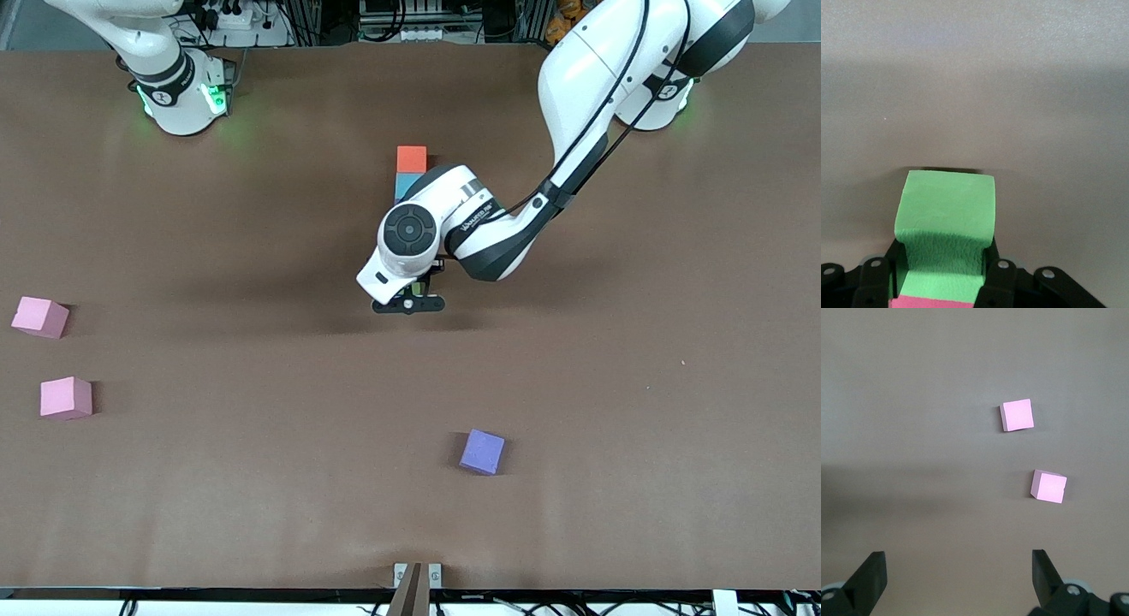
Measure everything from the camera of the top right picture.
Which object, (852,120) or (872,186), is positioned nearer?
(852,120)

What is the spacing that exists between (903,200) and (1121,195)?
0.576 ft

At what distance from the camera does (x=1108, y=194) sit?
209 millimetres

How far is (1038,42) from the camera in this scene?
0.525 feet

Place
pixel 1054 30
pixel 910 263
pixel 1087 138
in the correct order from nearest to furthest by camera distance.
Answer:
pixel 910 263 < pixel 1054 30 < pixel 1087 138

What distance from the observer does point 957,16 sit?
0.150m

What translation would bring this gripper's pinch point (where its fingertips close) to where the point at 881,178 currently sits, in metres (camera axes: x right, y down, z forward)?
(-0.052, -0.045, 0.024)

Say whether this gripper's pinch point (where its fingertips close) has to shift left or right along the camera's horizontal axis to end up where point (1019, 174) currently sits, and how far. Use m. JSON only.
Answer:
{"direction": "right", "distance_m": 0.054}

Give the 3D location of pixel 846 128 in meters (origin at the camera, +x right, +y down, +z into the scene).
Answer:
(-0.090, -0.018, 0.170)

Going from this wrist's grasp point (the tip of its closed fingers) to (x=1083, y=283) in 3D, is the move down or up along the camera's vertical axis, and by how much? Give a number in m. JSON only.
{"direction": "down", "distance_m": 0.064}

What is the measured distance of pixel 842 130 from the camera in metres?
0.170

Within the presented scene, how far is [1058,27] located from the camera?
6.20 inches

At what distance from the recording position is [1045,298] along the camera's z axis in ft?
0.336

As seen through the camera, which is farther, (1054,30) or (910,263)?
(1054,30)

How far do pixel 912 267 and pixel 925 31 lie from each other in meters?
0.140

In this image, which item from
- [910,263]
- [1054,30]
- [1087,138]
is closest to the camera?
[910,263]

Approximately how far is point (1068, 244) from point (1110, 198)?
2.16 inches

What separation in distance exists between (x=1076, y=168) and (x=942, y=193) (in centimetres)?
11.0

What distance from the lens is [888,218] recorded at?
7.90 inches

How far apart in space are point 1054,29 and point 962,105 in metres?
0.075

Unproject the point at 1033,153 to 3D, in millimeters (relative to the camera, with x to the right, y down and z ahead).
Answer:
(44, 0, 189)

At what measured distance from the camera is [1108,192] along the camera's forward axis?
208mm

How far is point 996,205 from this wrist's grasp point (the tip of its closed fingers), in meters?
0.060

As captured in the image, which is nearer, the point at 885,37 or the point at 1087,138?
the point at 885,37

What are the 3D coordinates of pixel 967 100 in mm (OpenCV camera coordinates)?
(-5, -37, 170)

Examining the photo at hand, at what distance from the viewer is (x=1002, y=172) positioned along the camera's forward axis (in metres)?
0.193

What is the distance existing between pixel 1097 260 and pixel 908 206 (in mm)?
193
